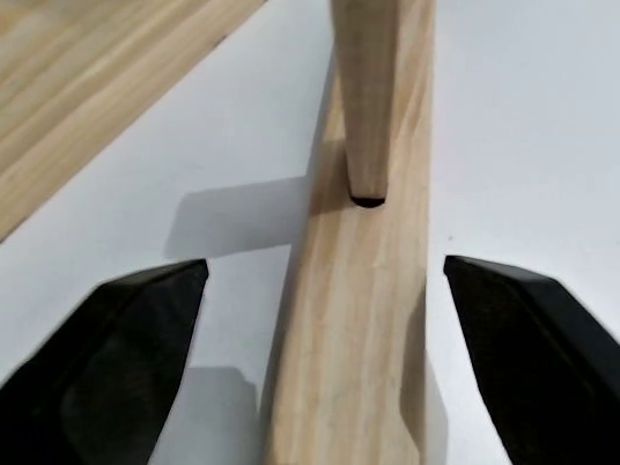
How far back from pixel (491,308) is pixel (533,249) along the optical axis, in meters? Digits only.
0.042
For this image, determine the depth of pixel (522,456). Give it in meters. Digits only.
0.064
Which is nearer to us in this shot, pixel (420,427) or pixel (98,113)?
pixel (420,427)
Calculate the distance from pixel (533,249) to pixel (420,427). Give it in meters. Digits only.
0.076
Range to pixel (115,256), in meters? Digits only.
0.122
